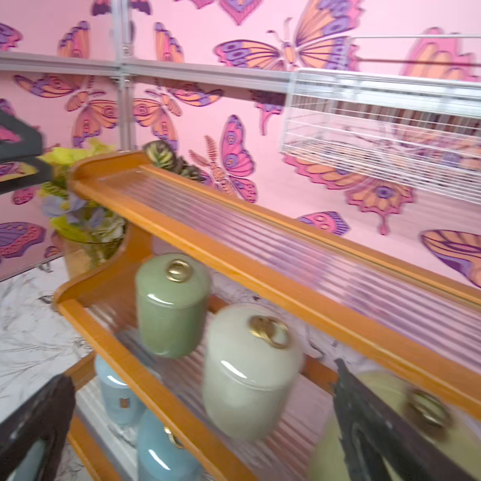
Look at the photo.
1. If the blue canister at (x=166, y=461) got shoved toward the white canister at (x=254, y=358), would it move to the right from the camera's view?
Yes.
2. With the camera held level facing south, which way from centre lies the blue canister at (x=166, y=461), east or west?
East.
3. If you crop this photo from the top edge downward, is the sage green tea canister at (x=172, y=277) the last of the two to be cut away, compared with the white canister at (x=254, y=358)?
No.
